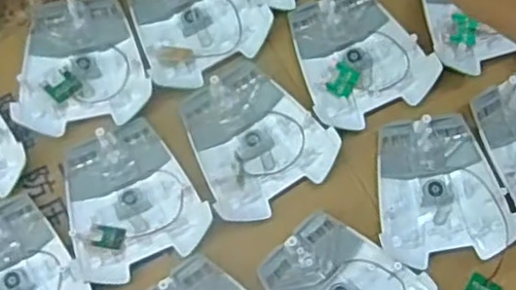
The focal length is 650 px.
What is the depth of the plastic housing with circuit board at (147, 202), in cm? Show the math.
Edge pixels: (98, 128), (155, 255)
Actual size ≈ 10.3 cm
Size in the image = √((155 − 98)² + (255 − 128)²) = 139 px
Depth = focal length × actual size / size in the image = 650 × 10.3 / 139 = 48.2 cm
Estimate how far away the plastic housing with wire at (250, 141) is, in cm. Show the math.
Edge pixels: (236, 59), (320, 184)
Actual size ≈ 11.3 cm
Size in the image = √((320 − 236)² + (184 − 59)²) = 151 px
Depth = focal length × actual size / size in the image = 650 × 11.3 / 151 = 48.6 cm
